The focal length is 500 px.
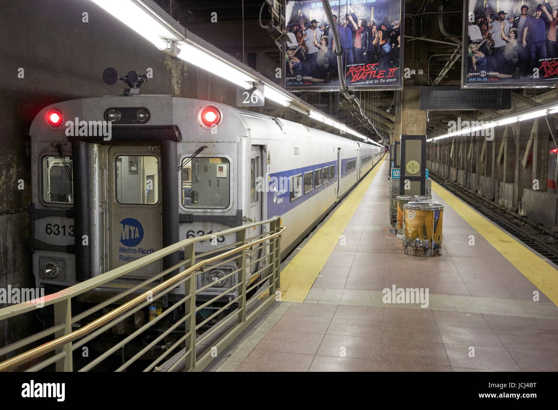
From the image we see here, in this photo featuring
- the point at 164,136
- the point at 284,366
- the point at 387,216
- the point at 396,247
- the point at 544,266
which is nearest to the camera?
the point at 284,366

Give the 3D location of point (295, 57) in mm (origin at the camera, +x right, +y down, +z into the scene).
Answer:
(335, -2916, 9977)

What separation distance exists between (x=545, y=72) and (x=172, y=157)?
729 cm

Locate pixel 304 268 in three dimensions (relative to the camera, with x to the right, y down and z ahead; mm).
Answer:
(431, 1057, 8367)

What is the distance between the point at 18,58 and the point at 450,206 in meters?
14.1

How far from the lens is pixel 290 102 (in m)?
8.77

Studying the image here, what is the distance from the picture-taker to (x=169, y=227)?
6.01 metres

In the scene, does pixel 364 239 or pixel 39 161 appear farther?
pixel 364 239

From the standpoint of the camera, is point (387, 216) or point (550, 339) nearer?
point (550, 339)

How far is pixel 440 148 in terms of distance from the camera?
47844 mm

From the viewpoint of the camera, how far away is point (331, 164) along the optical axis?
52.7 ft

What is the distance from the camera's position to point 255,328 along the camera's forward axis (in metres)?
5.56

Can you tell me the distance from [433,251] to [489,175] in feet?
58.9

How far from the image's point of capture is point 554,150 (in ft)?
51.1

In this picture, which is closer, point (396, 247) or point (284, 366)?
point (284, 366)

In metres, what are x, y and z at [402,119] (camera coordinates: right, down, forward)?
(3.45, -2.37, 14.04)

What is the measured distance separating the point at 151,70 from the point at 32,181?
5.59 metres

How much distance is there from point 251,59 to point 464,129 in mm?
9104

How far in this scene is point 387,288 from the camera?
23.7 feet

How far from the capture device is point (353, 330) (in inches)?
217

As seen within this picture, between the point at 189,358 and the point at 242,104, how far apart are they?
424cm

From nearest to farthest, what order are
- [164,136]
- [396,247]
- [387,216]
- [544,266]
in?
[164,136] → [544,266] → [396,247] → [387,216]
